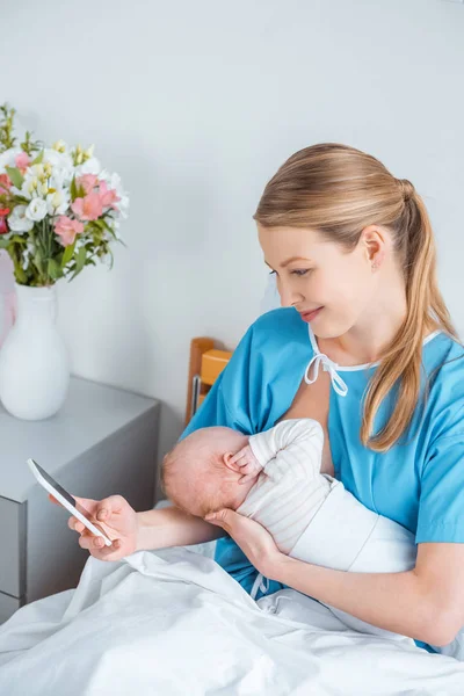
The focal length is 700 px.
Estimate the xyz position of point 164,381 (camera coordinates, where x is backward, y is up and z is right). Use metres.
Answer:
(-2.00, -0.09, -0.19)

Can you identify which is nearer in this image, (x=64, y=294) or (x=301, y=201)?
(x=301, y=201)

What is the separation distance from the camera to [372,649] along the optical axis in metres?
1.11

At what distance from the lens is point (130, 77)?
177cm

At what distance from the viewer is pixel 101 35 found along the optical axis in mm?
1782

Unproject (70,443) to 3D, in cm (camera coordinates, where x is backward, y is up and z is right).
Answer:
(-168, -23, -39)

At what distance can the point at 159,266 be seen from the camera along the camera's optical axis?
189 cm

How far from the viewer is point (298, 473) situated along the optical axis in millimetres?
1193

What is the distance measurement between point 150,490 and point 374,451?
100 cm

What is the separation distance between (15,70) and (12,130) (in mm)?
186

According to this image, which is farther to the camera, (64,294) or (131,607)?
(64,294)

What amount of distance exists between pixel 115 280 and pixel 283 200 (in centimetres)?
94

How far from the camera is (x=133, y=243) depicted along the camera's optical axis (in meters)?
1.90

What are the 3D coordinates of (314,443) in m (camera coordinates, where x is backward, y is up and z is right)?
(-1.23, -0.17, 0.15)

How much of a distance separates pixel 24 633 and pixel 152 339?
91cm

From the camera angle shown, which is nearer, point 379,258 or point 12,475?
point 379,258

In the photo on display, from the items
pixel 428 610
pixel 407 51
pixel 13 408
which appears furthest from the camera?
pixel 13 408

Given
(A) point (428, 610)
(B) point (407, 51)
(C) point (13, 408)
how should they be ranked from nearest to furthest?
(A) point (428, 610)
(B) point (407, 51)
(C) point (13, 408)

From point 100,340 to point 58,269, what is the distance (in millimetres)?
434

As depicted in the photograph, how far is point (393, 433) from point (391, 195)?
40cm

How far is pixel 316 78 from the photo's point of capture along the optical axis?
155 centimetres

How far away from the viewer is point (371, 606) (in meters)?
1.12

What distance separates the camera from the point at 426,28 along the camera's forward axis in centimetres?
142
